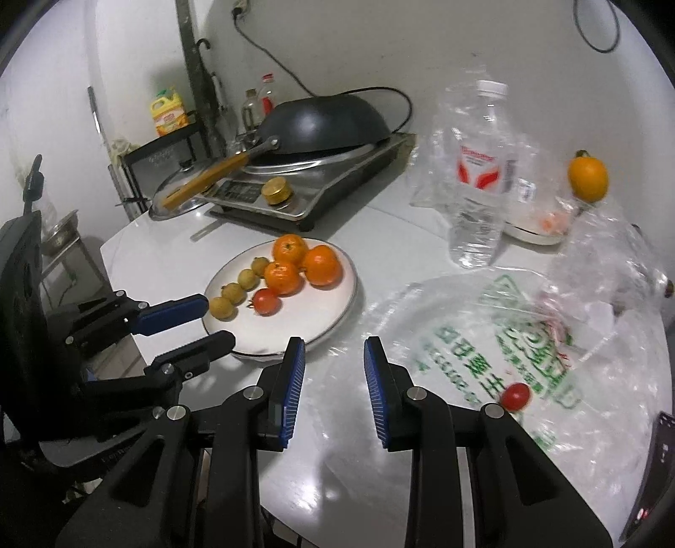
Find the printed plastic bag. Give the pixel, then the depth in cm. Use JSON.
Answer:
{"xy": [485, 337], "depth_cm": 22.4}

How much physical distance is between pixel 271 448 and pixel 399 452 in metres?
0.146

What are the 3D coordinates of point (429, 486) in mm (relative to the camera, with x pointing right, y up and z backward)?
(22, -49, -42)

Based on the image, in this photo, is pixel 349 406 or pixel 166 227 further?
pixel 166 227

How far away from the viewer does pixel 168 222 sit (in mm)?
547

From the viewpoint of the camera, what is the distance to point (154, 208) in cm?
60.3

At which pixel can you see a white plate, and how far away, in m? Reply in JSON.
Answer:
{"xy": [321, 312], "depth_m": 0.272}

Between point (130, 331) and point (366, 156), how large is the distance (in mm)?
422

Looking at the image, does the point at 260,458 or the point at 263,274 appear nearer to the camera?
the point at 260,458

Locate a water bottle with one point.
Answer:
(481, 189)

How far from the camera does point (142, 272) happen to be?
401 millimetres

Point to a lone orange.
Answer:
(587,179)

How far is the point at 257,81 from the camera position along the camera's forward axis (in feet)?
2.299

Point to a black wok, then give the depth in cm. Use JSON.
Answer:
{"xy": [321, 122], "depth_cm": 41.9}

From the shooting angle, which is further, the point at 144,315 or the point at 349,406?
the point at 349,406

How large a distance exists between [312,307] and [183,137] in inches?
39.00

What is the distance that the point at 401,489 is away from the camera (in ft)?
0.451

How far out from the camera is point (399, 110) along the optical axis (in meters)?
0.541

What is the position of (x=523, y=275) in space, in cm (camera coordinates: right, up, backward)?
(19.3, 0.0, -21.3)

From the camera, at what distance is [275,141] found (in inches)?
16.89

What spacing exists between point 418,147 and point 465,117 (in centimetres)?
11.4

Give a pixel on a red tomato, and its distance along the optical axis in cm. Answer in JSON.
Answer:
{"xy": [265, 302], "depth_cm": 26.6}

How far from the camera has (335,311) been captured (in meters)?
0.266
